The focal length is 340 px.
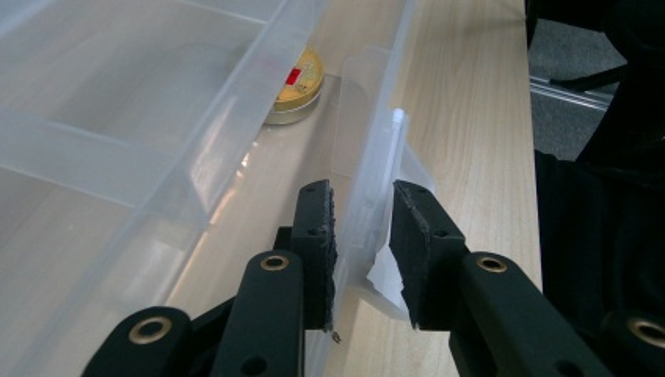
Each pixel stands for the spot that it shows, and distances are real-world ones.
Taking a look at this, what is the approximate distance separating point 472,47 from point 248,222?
0.266m

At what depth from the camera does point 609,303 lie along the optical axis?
254 millimetres

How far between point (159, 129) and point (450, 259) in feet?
0.758

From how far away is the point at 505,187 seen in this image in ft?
0.795

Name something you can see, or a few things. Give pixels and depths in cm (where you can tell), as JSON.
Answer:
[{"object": "clear divided inner tray", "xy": [118, 118]}, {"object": "round yellow tin", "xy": [298, 84], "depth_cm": 24.5}]

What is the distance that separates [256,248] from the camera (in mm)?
203

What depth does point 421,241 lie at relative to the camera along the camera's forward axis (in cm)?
7.7

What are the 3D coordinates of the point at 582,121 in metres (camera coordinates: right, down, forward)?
(0.903, -0.241, 1.219)

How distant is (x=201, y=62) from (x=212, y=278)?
183 millimetres

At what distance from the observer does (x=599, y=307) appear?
256 mm

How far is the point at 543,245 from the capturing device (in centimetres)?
31.0

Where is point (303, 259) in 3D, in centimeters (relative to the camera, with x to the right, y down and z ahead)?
(-0.7, 1.6, 7.6)

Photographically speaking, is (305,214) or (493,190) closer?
(305,214)

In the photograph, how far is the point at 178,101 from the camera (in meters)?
0.256

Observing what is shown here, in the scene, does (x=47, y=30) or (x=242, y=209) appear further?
(x=47, y=30)

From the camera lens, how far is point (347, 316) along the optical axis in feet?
0.616

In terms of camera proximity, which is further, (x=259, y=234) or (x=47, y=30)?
(x=47, y=30)

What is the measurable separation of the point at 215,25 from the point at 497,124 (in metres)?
0.259
